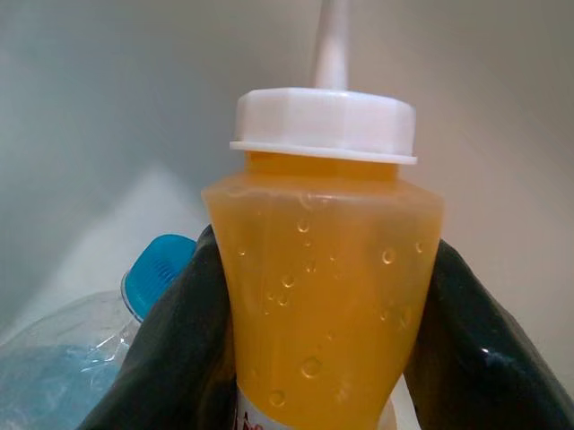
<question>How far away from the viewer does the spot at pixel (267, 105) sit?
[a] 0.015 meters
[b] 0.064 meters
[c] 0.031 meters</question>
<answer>b</answer>
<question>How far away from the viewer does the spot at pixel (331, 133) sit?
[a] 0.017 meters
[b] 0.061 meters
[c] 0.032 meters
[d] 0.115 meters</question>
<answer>b</answer>
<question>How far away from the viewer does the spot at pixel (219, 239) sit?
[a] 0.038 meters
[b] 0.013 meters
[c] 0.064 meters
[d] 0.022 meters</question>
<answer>c</answer>
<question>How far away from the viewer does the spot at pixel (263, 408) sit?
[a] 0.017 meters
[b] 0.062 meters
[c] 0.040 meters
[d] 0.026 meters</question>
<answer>b</answer>
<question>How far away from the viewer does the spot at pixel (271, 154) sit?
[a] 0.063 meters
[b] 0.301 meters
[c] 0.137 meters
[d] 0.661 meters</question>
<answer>a</answer>
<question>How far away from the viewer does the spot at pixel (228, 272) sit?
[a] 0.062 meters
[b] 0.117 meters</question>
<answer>a</answer>
